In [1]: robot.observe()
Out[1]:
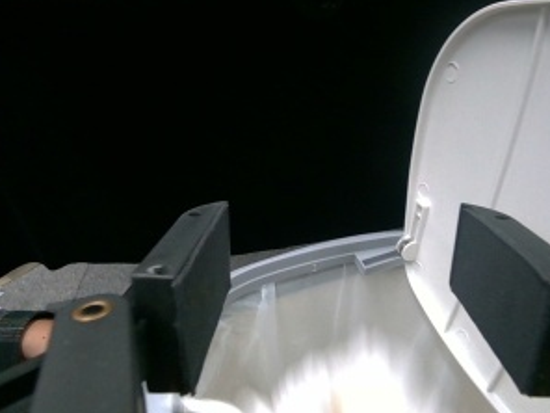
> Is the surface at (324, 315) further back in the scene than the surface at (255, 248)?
No
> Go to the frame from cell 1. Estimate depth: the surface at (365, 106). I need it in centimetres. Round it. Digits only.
110
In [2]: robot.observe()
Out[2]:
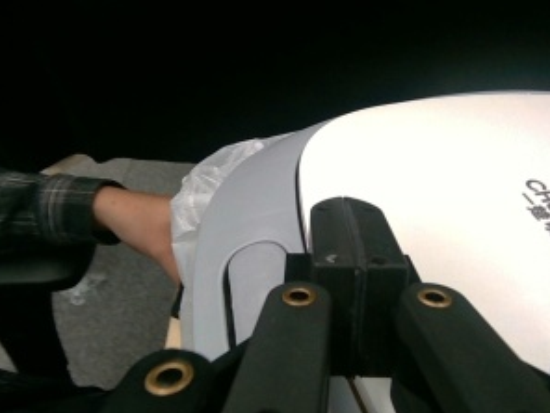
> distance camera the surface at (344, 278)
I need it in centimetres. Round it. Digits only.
8
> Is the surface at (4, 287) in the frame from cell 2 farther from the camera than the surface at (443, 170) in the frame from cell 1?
Yes
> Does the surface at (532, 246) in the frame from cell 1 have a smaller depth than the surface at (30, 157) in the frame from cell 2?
Yes
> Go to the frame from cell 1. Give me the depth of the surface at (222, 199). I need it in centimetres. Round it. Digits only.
124
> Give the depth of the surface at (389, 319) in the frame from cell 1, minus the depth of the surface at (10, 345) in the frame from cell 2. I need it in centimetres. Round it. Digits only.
-26
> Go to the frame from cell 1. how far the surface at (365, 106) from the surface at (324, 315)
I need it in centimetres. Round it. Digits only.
95
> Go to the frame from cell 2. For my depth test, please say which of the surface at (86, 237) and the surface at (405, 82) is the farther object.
surface at (405, 82)
